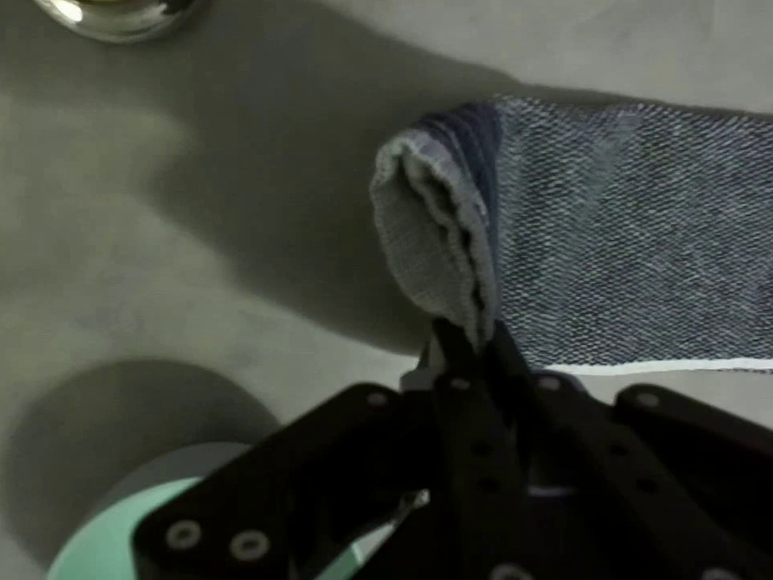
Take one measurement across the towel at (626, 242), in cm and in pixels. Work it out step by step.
Real size ≈ 14.9 cm
Edges: (626, 104), (626, 372)
Size in pixels = 372 - 104 = 268 px
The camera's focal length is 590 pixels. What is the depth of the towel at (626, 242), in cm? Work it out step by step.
Depth = focal length · real size / size in pixels = 590 · 14.9 / 268 = 32.8 cm
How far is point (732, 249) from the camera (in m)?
0.34
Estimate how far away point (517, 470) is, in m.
0.09
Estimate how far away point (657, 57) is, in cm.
30.8
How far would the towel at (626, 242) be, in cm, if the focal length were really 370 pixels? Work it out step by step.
Depth = focal length · real size / size in pixels = 370 · 14.9 / 268 = 20.6 cm
